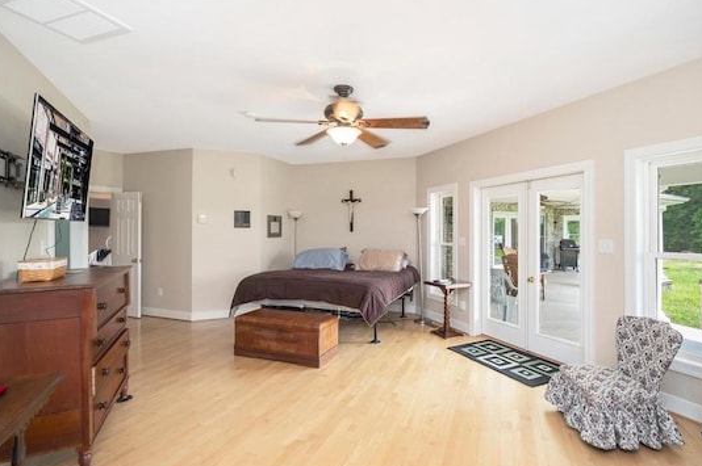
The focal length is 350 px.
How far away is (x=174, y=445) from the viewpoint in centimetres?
223

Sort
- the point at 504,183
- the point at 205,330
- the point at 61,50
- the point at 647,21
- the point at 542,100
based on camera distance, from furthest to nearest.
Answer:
the point at 205,330, the point at 504,183, the point at 542,100, the point at 61,50, the point at 647,21

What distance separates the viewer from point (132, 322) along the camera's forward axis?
532 centimetres

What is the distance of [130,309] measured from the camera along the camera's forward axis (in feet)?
18.7

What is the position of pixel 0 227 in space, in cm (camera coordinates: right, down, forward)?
(-216, -2, 232)

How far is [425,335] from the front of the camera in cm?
456

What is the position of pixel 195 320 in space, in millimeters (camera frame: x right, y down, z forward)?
(-2314, 1335, 5367)

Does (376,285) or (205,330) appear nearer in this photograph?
(376,285)

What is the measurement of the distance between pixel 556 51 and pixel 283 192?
475cm

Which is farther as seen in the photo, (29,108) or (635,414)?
(29,108)

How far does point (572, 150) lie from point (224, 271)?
487cm

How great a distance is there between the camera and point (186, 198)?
215 inches

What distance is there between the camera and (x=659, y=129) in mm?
2618

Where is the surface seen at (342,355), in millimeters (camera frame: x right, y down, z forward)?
(-86, 1371, 3878)

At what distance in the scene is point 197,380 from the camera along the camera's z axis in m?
3.25

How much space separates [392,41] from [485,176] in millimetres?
2448

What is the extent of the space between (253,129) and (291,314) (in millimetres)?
2278

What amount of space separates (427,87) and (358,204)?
323cm

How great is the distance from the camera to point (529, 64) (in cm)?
259

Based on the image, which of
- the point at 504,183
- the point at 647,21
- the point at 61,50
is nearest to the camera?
the point at 647,21

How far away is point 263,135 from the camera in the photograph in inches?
186

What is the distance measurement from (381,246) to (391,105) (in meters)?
2.90

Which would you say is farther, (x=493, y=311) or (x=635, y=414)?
(x=493, y=311)
